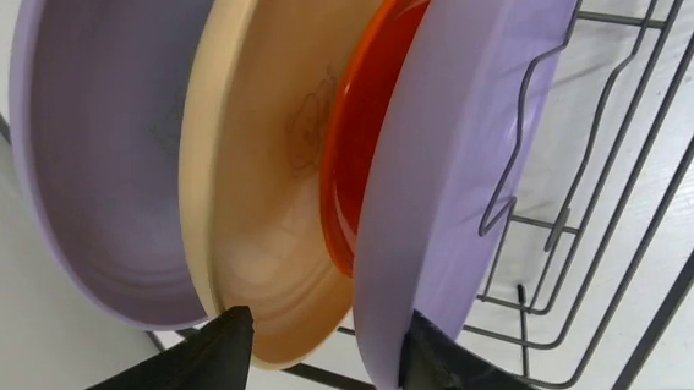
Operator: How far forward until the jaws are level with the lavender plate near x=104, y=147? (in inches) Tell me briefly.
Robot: 2.3 inches more.
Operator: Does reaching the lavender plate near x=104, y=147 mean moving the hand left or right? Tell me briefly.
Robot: My answer: left.
